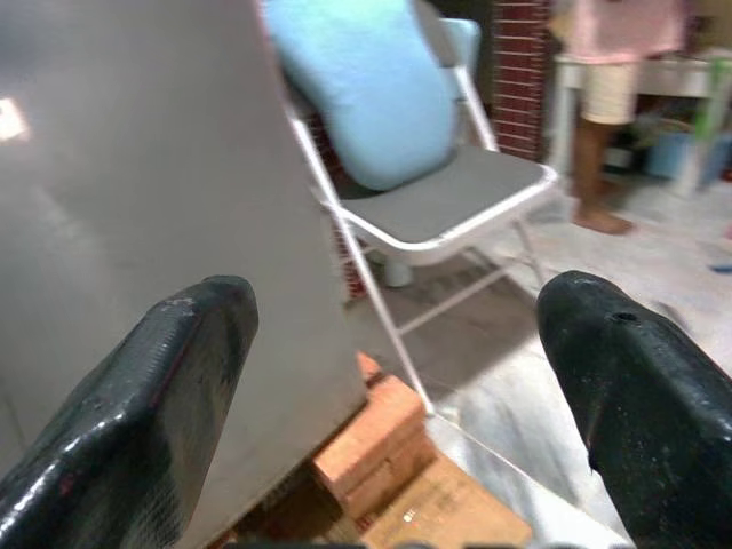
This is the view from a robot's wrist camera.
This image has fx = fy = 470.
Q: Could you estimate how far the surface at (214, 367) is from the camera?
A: 79 millimeters
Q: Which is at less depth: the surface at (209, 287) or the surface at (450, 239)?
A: the surface at (209, 287)
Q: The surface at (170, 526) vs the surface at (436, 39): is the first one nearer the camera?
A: yes
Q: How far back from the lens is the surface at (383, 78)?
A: 895 millimeters
